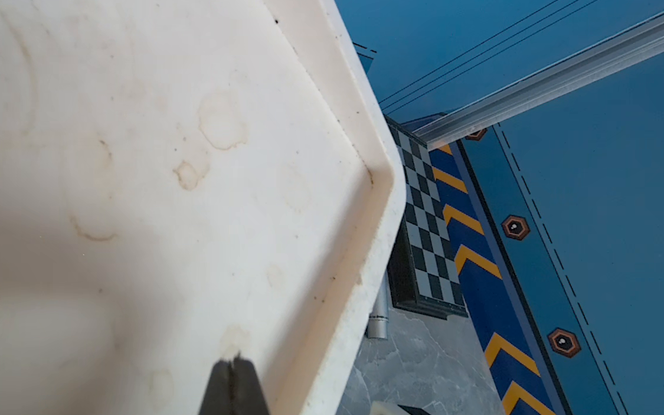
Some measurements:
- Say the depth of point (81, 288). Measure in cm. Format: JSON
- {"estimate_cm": 9.7}
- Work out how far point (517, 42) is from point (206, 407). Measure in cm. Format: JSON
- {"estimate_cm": 70.0}
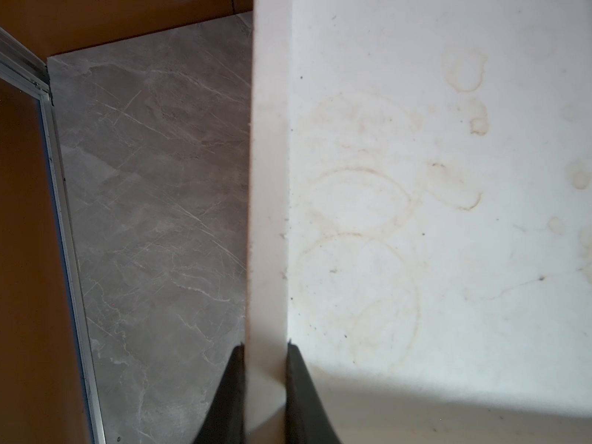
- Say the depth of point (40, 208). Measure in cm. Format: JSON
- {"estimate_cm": 32.7}
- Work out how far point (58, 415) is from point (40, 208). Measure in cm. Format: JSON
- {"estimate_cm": 27.1}
